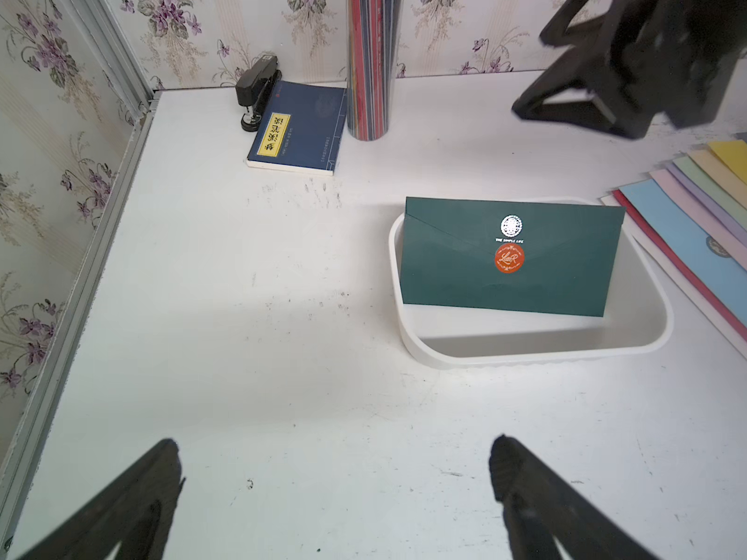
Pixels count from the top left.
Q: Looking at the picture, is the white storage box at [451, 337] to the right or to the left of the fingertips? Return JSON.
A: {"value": "right"}
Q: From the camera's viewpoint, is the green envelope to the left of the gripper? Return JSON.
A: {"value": false}
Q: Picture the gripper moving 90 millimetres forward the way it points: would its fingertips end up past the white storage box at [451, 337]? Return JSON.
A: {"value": false}
